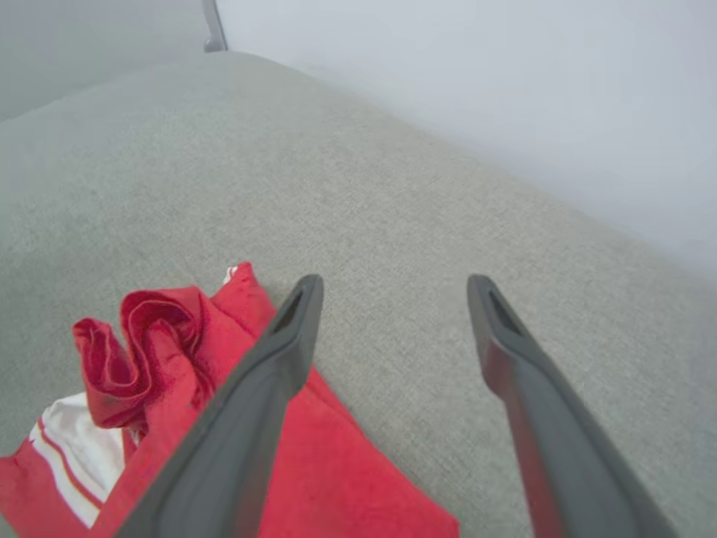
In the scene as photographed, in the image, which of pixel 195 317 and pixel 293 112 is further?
pixel 293 112

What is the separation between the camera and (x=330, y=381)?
22.5cm

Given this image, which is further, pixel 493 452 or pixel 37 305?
pixel 37 305

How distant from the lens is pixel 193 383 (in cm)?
18.3

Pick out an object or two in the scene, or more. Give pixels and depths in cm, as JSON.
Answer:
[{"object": "red cloth", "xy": [334, 463], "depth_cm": 18.1}]

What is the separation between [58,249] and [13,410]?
0.429 feet

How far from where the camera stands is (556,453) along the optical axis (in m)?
0.059

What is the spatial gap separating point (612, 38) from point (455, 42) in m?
0.212

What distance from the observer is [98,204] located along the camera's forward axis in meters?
0.341

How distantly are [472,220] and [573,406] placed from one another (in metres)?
0.267

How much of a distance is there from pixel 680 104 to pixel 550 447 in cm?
47.9

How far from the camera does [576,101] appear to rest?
430mm

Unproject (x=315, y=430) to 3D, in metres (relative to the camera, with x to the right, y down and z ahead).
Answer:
(-0.022, 0.083, 0.191)

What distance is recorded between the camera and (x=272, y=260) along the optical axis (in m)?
0.287

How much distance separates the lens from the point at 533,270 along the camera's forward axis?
0.908ft

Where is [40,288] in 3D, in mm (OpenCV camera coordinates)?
(-241, 15, 289)

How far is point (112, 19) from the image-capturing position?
2.708 ft

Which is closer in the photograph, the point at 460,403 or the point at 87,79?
the point at 460,403
